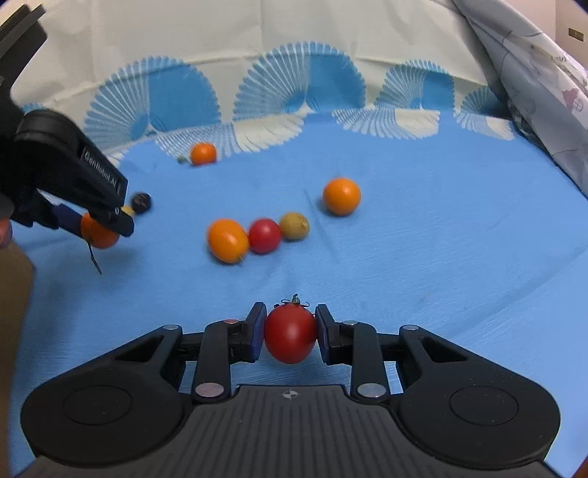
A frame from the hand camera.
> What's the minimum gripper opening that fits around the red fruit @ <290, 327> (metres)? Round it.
0.03
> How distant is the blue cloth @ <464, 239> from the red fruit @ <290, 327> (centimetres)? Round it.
22
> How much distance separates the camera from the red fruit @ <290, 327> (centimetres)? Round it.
12
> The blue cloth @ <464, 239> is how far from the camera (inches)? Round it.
10
